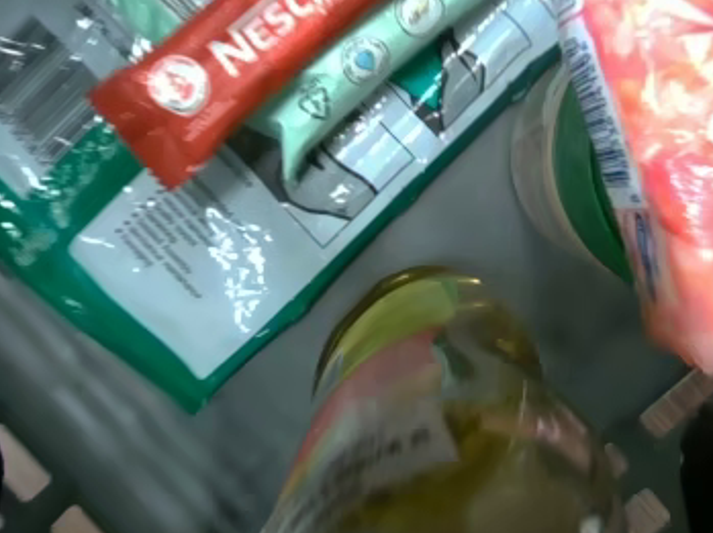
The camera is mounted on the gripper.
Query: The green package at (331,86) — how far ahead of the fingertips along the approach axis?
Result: 4 inches.
